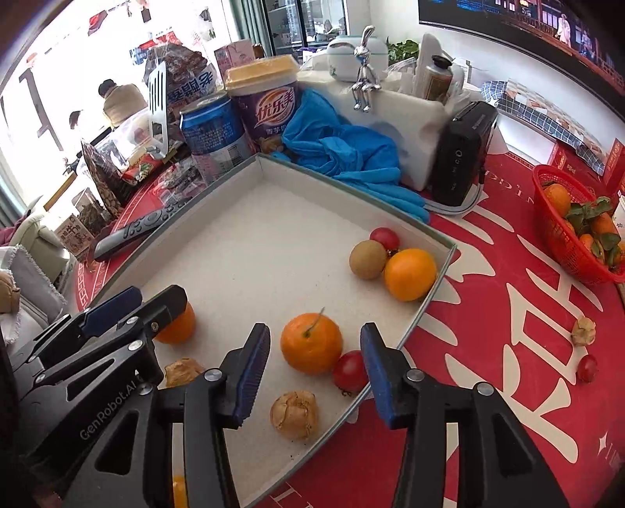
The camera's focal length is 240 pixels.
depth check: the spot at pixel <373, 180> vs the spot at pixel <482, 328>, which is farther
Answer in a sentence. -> Between the spot at pixel <373, 180> and the spot at pixel <482, 328>, the more distant from the lens is the spot at pixel <373, 180>.
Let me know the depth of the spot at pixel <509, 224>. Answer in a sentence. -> The spot at pixel <509, 224> lies at roughly 191 millimeters from the camera.
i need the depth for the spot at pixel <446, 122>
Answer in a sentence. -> In camera coordinates, the spot at pixel <446, 122> has a depth of 158 millimeters.
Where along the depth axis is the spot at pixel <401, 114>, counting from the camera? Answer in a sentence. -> The z-distance from the camera to the spot at pixel <401, 114> is 169 millimeters.
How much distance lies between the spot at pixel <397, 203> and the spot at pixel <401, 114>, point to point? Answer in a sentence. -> The spot at pixel <397, 203> and the spot at pixel <401, 114> are 83 millimeters apart.
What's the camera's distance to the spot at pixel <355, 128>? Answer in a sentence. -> The distance between the lens and the spot at pixel <355, 128> is 207 millimeters.
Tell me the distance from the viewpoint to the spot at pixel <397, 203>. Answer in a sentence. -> The camera sees the spot at pixel <397, 203> at a depth of 185 millimeters.
